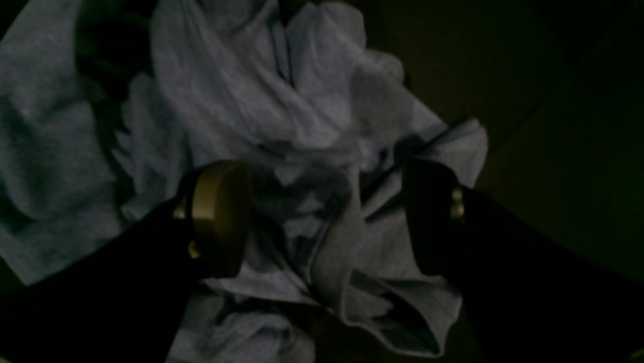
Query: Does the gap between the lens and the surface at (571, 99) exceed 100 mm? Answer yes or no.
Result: yes
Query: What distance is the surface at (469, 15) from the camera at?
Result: About 195 mm.
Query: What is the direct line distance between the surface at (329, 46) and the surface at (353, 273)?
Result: Straight line: 148 mm.
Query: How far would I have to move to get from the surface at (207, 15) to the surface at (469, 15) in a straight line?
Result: ~177 mm
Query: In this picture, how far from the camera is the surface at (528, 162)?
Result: The depth is 204 mm.
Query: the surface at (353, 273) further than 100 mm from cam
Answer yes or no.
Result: yes
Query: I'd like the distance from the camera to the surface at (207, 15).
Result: I'd estimate 156 mm.
